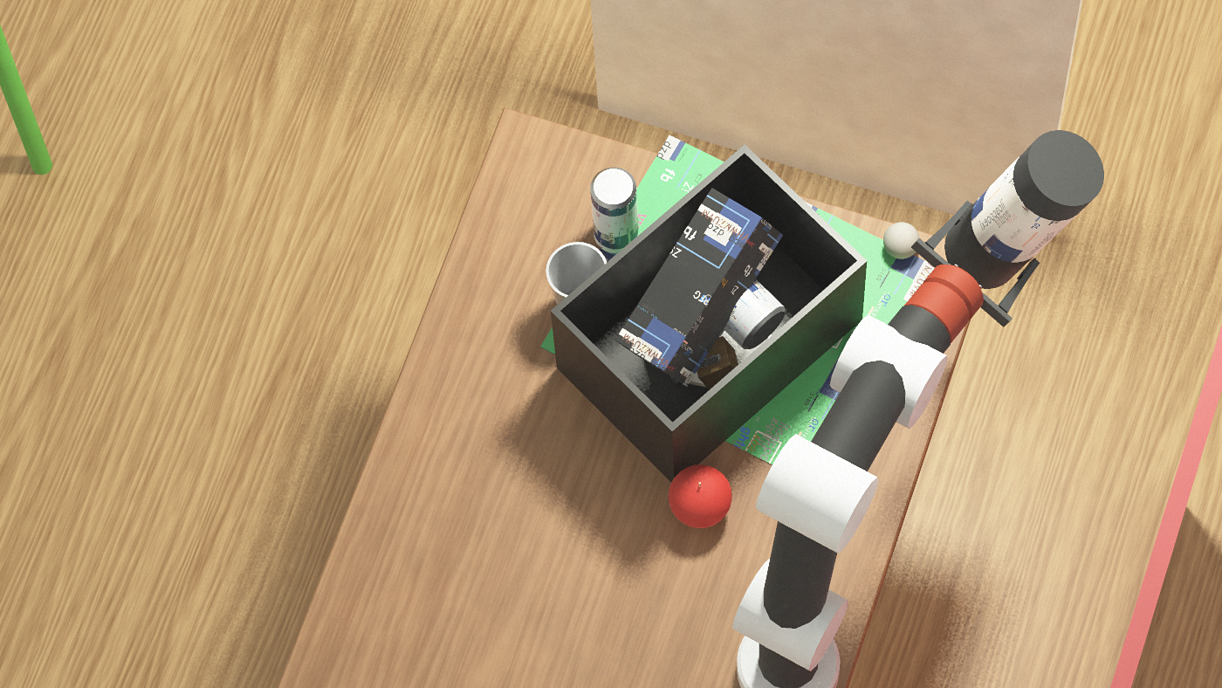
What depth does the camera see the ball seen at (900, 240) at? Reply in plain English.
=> Depth: 4.55m.
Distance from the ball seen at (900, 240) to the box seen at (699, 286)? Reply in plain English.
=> Best guess: 0.32m.
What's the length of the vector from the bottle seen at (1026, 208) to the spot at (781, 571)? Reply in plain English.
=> They're about 0.47m apart.
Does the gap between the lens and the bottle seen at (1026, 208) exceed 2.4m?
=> Yes
